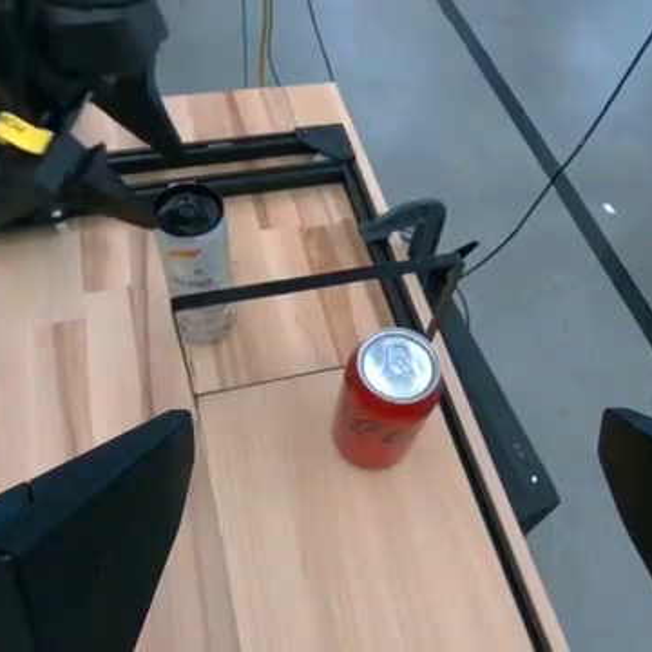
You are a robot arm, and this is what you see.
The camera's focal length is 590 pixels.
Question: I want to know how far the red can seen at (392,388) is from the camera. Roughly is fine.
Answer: The camera is 0.37 meters from the red can seen at (392,388).

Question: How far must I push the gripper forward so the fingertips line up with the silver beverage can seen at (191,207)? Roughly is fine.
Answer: About 0.36 meters.

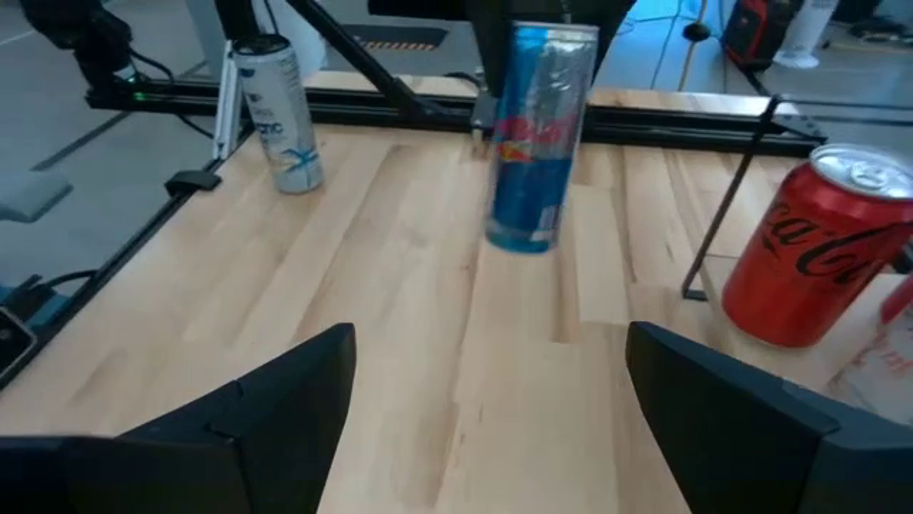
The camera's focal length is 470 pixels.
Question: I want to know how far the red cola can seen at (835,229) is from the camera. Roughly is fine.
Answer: The camera is 0.24 meters from the red cola can seen at (835,229).

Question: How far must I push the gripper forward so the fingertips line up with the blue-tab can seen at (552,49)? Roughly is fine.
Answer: About 0.16 meters.

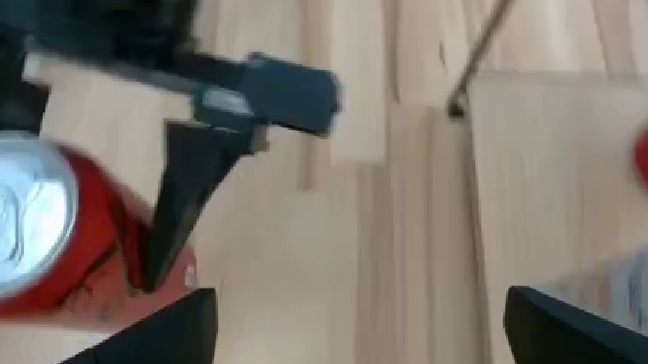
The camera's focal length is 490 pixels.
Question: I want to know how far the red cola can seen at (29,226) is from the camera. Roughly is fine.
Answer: The camera is 0.15 meters from the red cola can seen at (29,226).

